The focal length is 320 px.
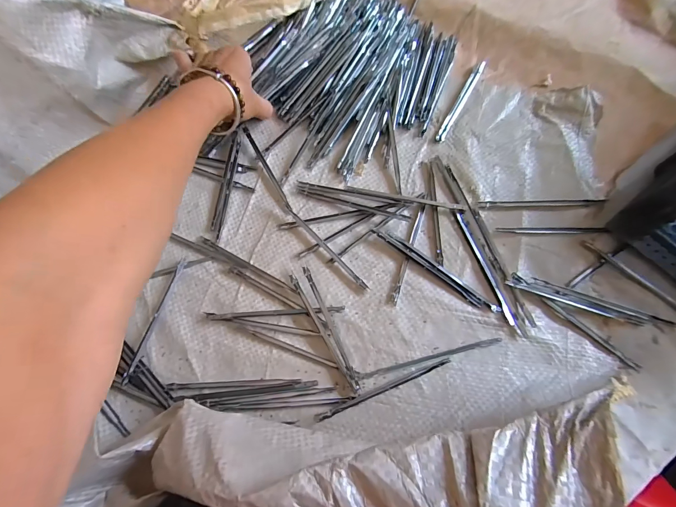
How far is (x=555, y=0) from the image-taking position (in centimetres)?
44.9

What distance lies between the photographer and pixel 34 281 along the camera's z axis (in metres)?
0.123

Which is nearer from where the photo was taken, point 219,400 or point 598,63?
point 219,400

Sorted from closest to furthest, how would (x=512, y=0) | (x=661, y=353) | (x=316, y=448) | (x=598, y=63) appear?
(x=316, y=448), (x=661, y=353), (x=598, y=63), (x=512, y=0)

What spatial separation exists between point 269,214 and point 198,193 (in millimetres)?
88

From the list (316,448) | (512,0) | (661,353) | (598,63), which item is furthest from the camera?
(512,0)

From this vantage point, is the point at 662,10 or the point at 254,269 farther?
the point at 662,10

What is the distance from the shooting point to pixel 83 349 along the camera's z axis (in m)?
0.136

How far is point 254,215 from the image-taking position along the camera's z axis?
14.22 inches

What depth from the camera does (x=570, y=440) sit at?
0.516ft

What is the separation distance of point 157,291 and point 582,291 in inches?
16.78

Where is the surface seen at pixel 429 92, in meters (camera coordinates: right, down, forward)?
(0.111, -0.196, 0.392)

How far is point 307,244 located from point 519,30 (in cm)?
38.3

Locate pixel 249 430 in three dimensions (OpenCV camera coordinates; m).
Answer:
(-0.066, 0.132, 0.242)

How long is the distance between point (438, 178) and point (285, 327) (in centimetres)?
23.2

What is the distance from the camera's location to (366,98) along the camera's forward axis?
0.381 meters

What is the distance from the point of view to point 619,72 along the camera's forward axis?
370 millimetres

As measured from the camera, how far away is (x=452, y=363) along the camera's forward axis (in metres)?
0.301

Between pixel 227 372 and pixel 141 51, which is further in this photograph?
pixel 141 51

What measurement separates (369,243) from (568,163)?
0.239 m

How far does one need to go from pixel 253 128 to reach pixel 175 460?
0.344 m

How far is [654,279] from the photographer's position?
0.313 m

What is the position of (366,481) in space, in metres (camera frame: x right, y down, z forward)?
(0.015, 0.117, 0.166)
